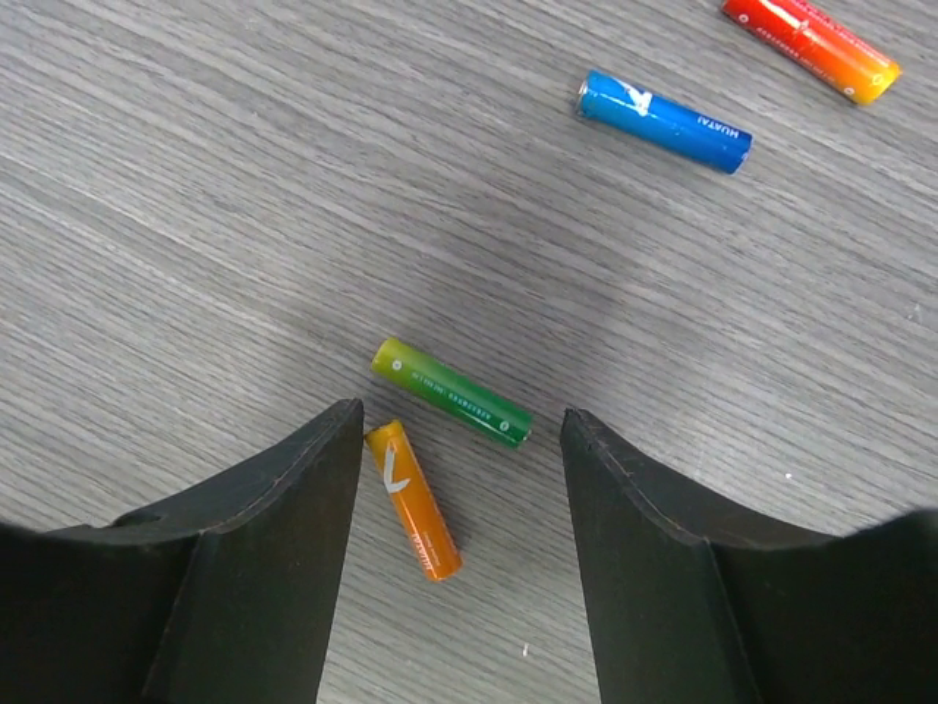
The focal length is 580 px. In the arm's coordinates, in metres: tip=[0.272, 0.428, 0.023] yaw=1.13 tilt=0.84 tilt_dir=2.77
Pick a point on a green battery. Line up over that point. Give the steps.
Green battery: at (399, 363)
Going straight down, the gripper lands at: (460, 420)
Gap right in the picture ≈ -0.015 m
Gap up in the picture ≈ 0.015 m
Picture right, in the arm's axes = (cos(yaw), sin(yaw)) = (cos(1.13), sin(1.13)) = (0.427, 0.904)
Picture up, in the arm's axes = (-sin(yaw), cos(yaw)) = (-0.904, 0.427)
Move = gap right × picture right + gap up × picture up = -0.015 × (0.427, 0.904) + 0.015 × (-0.904, 0.427) = (-0.020, -0.007) m
Target = tip + move = (0.272, 0.428) + (-0.020, -0.007) = (0.252, 0.421) m
Distance to move = √((-0.020)² + (-0.007)²) = 0.021 m
Lined up before the move (within 0.02 m)? 0.021 ≥ 0.02, so no
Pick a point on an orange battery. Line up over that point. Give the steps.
Orange battery: at (405, 483)
Going straight down, the gripper lands at: (460, 420)
Gap right in the picture ≈ -0.014 m
Gap up in the picture ≈ -0.015 m
Picture right, in the arm's axes = (cos(yaw), sin(yaw)) = (cos(1.13), sin(1.13)) = (0.427, 0.904)
Picture up, in the arm's axes = (-sin(yaw), cos(yaw)) = (-0.904, 0.427)
Move = gap right × picture right + gap up × picture up = -0.014 × (0.427, 0.904) + (-0.015) × (-0.904, 0.427) = (0.008, -0.019) m
Target = tip + move = (0.272, 0.428) + (0.008, -0.019) = (0.280, 0.409) m
Distance to move = √(0.008² + (-0.019)²) = 0.021 m
Lined up before the move (within 0.02 m)? 0.021 ≥ 0.02, so no
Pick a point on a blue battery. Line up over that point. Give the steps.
Blue battery: at (607, 99)
Going straight down, the gripper lands at: (460, 420)
Gap right in the picture ≈ 0.036 m
Gap up in the picture ≈ 0.079 m
Picture right, in the arm's axes = (cos(yaw), sin(yaw)) = (cos(1.13), sin(1.13)) = (0.427, 0.904)
Picture up, in the arm's axes = (-sin(yaw), cos(yaw)) = (-0.904, 0.427)
Move = gap right × picture right + gap up × picture up = 0.036 × (0.427, 0.904) + 0.079 × (-0.904, 0.427) = (-0.056, 0.066) m
Target = tip + move = (0.272, 0.428) + (-0.056, 0.066) = (0.216, 0.494) m
Distance to move = √((-0.056)² + 0.066²) = 0.087 m
Lined up before the move (within 0.02 m)? 0.087 ≥ 0.02, so no
